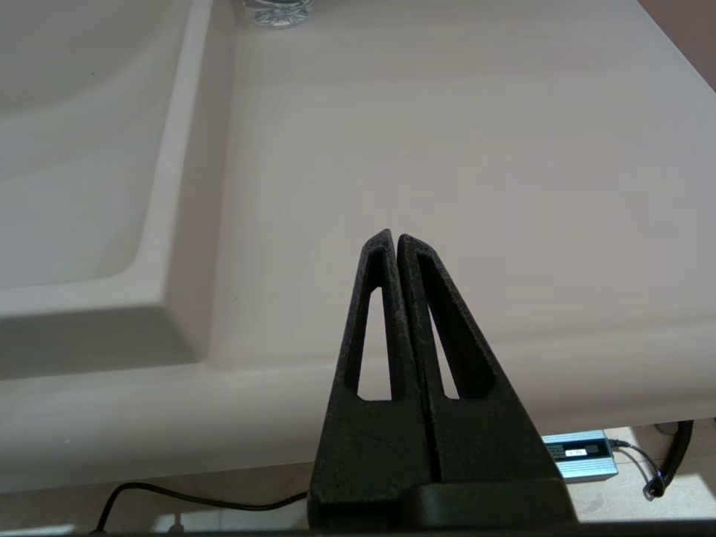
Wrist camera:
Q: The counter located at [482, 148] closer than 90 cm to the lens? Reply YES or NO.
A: YES
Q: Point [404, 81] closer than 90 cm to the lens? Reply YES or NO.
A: YES
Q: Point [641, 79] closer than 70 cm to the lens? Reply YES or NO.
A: YES
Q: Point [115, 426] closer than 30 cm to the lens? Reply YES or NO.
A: YES
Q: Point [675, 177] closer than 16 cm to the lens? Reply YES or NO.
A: NO
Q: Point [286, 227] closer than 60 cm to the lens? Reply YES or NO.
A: YES
